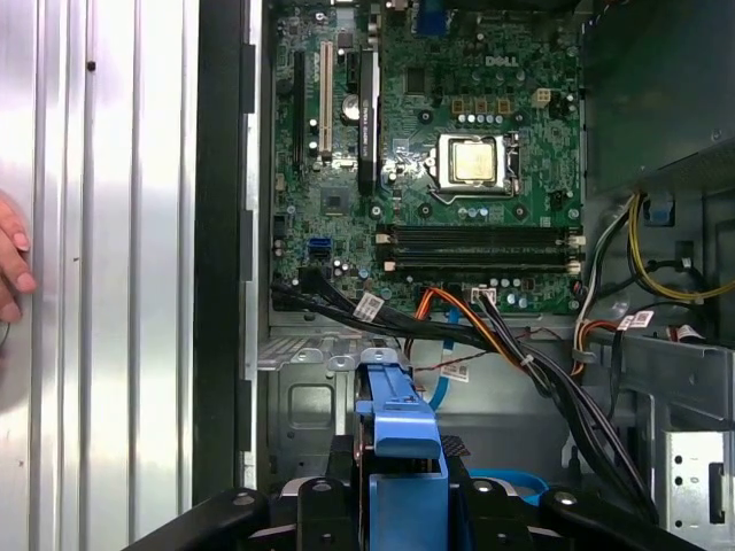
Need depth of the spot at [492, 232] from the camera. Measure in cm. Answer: Depth: 35.4 centimeters.
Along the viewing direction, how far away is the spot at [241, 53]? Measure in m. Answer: I'd estimate 0.203 meters.
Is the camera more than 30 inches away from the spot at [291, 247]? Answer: No
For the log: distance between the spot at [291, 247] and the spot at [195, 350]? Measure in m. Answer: The distance is about 0.168 meters.
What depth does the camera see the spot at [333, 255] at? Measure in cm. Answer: Roughly 35.6 centimeters.
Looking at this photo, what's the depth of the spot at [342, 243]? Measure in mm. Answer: That's 356 millimeters.
